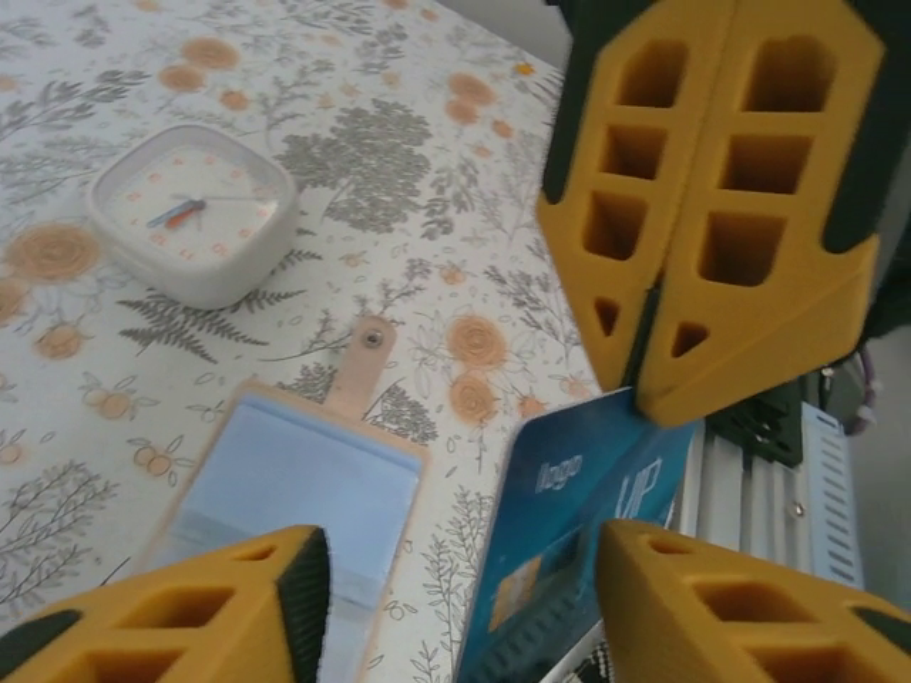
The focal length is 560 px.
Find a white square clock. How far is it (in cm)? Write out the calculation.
Pixel: (194, 212)
Edges: (125, 152), (269, 273)
Size in pixels = √((269 − 125)² + (273 − 152)²) = 188 px
Actual size ≈ 9.7 cm
Depth = focal length × actual size / size in pixels = 560 × 9.7 / 188 = 28.9 cm
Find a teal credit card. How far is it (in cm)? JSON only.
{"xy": [590, 463], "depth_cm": 8.3}
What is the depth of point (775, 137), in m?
0.077
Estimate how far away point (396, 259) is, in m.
0.369
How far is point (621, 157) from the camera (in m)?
0.097
